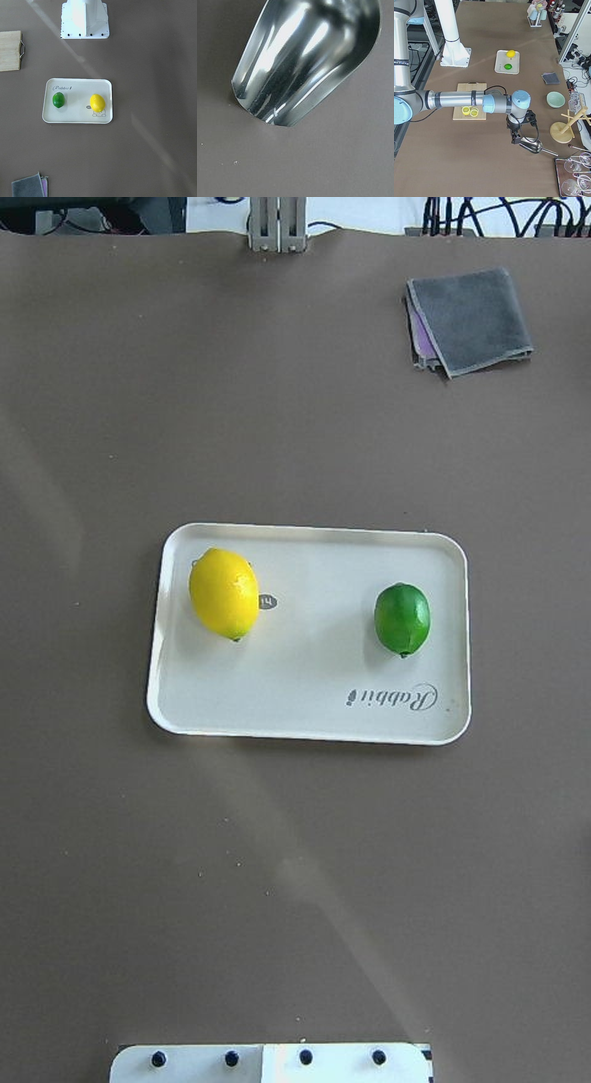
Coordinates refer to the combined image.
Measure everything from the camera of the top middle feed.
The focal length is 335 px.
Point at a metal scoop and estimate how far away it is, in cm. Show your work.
Location: (305, 45)
Edge pixels: (262, 9), (363, 60)
Size in pixels = sqrt((363 - 262)^2 + (60 - 9)^2) = 113 px
Actual size: about 9.7 cm
Distance from the camera = focal length * actual size / size in pixels = 335 * 9.7 / 113 = 28.8 cm
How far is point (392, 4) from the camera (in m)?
0.326
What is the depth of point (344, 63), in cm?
29.4
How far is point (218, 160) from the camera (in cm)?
31.9
